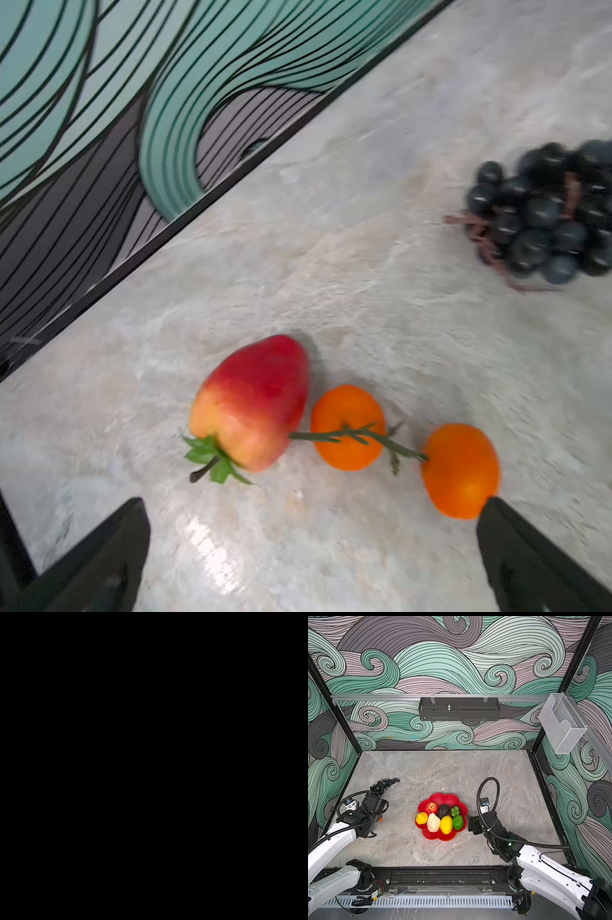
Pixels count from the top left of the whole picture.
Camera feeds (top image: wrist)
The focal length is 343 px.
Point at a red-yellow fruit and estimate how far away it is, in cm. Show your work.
Location: (253, 403)
Edges: (219, 448), (301, 345)
Apparent size = √((301 - 219)² + (448 - 345)²) = 132 px
Physical size ≈ 7.1 cm
Depth = focal length × physical size / apparent size = 343 × 7.1 / 132 = 18.4 cm
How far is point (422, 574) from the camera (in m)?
0.184
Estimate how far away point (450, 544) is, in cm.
18.7
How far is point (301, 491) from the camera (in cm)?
20.3
